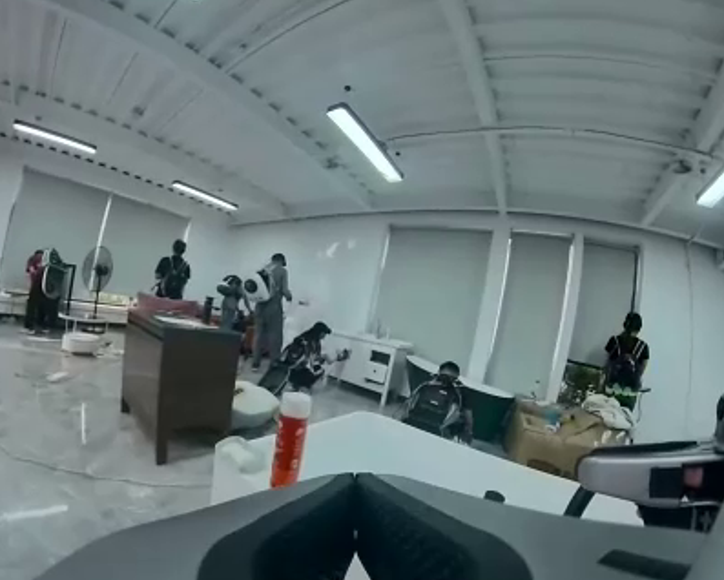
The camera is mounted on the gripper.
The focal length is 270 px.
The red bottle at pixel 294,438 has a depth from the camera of 20 inches.
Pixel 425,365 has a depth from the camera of 143 inches.
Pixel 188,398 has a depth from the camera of 56 inches.
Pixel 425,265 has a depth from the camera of 186 inches.
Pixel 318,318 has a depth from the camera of 204 inches.
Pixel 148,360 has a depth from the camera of 56 inches.
